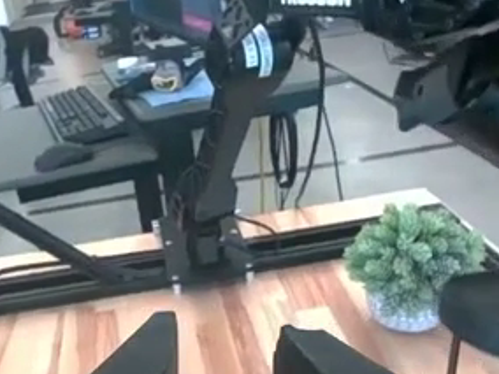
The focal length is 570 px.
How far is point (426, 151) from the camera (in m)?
3.32
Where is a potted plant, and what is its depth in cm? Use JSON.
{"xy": [417, 248], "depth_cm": 60.9}
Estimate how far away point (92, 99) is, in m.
1.47
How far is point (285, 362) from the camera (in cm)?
9.3
